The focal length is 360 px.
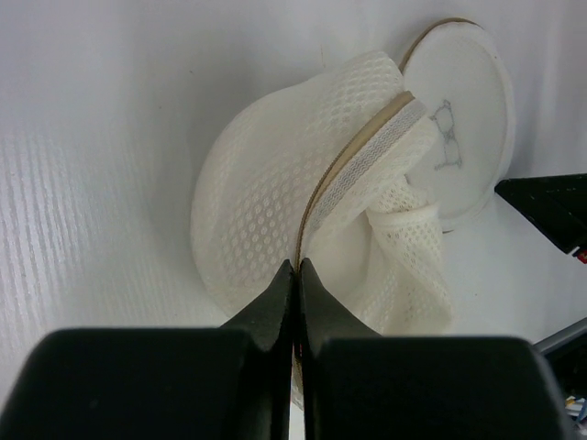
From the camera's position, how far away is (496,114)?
0.31 metres

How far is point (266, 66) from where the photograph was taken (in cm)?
21.5

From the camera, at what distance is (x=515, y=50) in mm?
316

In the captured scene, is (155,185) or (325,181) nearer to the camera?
(325,181)

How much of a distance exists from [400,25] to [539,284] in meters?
0.32

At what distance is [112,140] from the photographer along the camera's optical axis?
0.18 m

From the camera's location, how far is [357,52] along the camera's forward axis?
24.2 cm

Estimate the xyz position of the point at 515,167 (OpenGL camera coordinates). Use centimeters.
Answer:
(21.0, 5.2, -34.4)

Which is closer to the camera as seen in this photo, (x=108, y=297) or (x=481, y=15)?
(x=108, y=297)

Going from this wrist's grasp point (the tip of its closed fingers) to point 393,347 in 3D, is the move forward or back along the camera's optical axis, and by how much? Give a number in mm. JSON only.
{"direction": "back", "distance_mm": 116}

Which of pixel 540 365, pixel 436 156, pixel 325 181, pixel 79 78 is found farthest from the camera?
pixel 436 156

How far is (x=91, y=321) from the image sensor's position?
0.19m

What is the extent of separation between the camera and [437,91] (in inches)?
11.07

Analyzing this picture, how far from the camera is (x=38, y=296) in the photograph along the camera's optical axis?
0.18m

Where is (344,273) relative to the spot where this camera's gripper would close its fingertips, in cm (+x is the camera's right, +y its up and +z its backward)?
(3.2, -1.6, -9.0)

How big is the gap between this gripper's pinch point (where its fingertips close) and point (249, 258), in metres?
0.04

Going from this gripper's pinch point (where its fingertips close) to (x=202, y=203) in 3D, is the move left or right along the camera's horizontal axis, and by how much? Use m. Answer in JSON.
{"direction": "left", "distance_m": 0.052}

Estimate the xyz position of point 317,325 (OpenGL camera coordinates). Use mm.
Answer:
(4, -24, -82)

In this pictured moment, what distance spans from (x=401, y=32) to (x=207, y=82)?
14.8 cm

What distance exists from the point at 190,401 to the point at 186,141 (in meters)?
0.19

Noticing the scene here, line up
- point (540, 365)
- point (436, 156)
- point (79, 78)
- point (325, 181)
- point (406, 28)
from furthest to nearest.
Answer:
point (436, 156) > point (406, 28) > point (79, 78) > point (325, 181) > point (540, 365)

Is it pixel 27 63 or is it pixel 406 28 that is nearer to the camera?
pixel 27 63

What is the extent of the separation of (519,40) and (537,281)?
0.827 feet

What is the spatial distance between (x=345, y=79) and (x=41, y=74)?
5.60 inches

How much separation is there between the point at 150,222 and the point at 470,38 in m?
0.28

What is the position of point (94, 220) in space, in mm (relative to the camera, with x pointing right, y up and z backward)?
(-107, 1, -186)

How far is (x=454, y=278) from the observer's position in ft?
1.08
